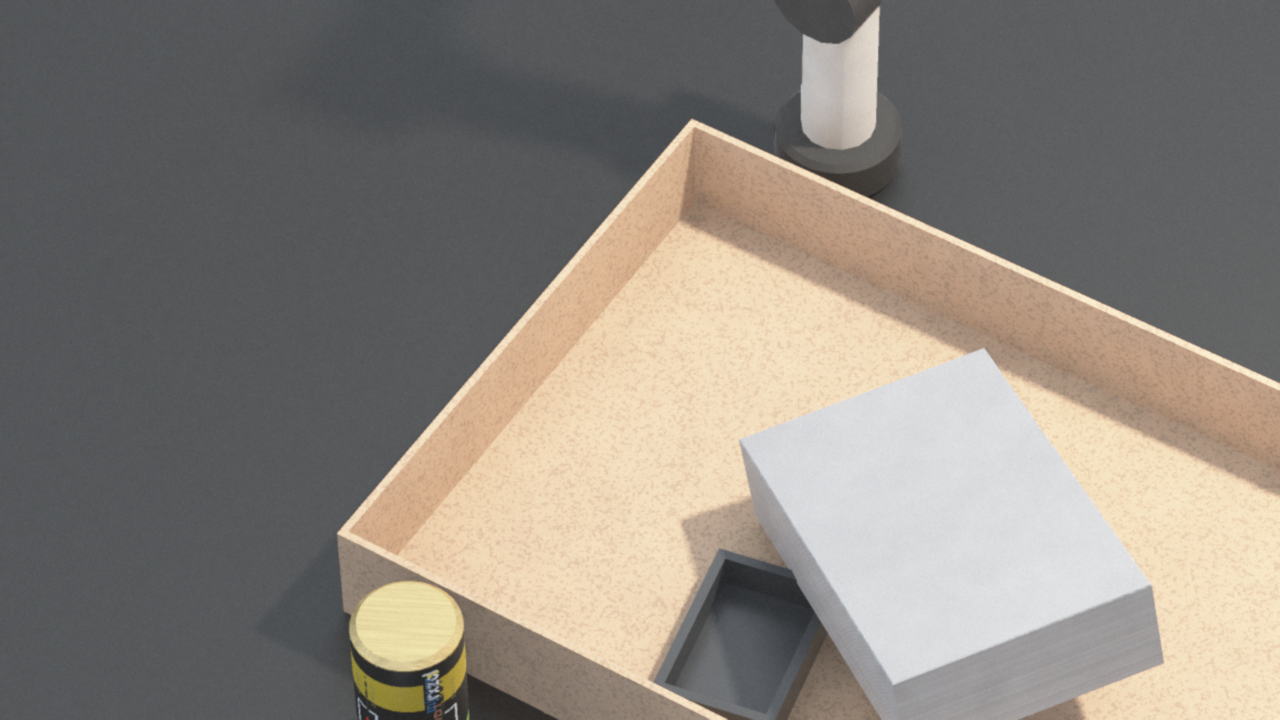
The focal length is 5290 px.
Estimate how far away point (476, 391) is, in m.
3.243
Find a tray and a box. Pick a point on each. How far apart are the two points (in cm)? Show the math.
Tray: at (744, 641), depth ≈ 319.0 cm
Box: at (951, 549), depth ≈ 309.8 cm
Offset across the image ≈ 13.3 cm
Depth offset = 319.0 - 309.8 = 9.2 cm
Distance = √(offset across the image² + depth offset²) = √(13.3² + 9.2²) = 16.2 cm
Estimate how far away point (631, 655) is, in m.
3.188
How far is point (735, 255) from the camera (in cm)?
339.9
